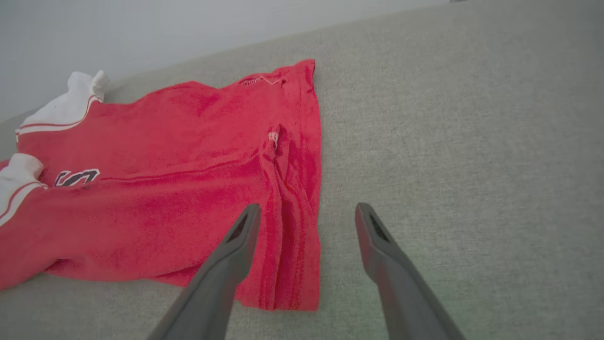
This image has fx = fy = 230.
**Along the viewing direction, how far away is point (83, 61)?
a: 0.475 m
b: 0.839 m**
a

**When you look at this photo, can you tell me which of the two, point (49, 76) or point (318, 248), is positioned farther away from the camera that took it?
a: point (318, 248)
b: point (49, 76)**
b

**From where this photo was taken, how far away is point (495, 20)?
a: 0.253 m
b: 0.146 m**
a

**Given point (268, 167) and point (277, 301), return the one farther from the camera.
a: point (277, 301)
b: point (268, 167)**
b

